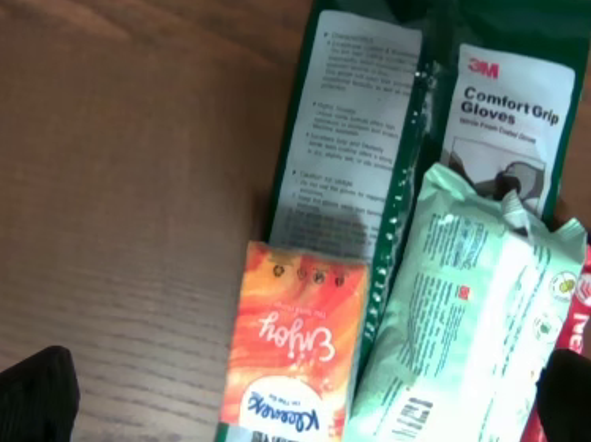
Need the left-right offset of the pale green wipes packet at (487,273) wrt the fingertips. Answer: 3.0 inches to the right
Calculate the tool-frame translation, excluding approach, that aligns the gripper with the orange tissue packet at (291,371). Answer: 0.2 inches to the left, then 3.1 inches down
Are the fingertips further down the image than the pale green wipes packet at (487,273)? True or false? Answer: true
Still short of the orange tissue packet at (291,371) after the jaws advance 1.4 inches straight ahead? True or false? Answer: true
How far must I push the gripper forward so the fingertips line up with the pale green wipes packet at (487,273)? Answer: approximately 4.2 inches
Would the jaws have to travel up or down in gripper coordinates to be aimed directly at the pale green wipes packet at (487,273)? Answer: down
